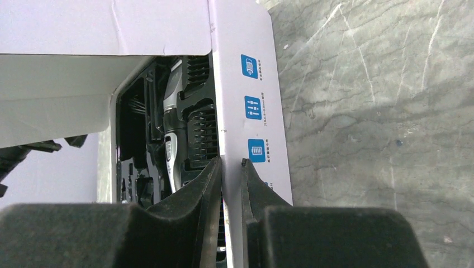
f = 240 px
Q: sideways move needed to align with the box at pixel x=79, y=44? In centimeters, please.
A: 7.1 to the left
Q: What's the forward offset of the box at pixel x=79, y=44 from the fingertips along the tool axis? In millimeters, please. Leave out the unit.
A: 23
